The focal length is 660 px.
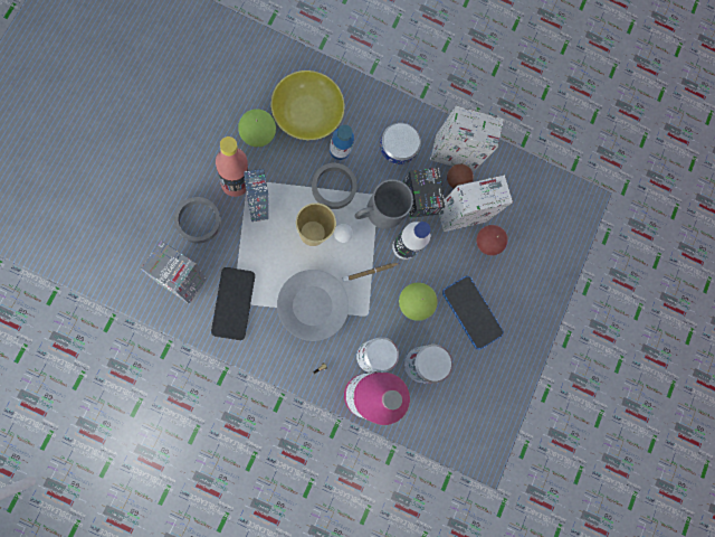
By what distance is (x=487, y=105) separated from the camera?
220.9 cm

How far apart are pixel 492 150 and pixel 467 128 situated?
0.231ft

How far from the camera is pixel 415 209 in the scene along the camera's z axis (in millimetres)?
1369

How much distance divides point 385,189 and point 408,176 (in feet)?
0.179

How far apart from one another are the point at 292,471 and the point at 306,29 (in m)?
1.407

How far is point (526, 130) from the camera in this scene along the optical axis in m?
2.212

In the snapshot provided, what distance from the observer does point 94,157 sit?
53.38 inches

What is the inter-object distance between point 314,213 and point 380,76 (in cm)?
99.6

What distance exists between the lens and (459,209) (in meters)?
1.296

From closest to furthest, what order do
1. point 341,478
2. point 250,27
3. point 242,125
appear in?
point 242,125, point 250,27, point 341,478

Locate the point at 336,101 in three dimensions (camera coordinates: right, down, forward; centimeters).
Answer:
(-4.5, -36.2, 142.3)

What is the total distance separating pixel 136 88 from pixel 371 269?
0.632 m

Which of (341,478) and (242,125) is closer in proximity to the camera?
(242,125)

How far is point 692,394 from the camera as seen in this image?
213.3 cm

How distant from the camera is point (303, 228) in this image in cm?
138.3

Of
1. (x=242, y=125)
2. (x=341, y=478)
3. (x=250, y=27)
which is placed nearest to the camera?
(x=242, y=125)

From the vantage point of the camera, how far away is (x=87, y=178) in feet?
4.419

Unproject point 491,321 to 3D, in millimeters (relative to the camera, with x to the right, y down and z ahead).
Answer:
(282, 112, 1399)

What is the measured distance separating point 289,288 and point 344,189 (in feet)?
0.808

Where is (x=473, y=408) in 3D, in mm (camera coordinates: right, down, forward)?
(240, 291, 1372)

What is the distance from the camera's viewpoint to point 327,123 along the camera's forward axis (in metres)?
1.423
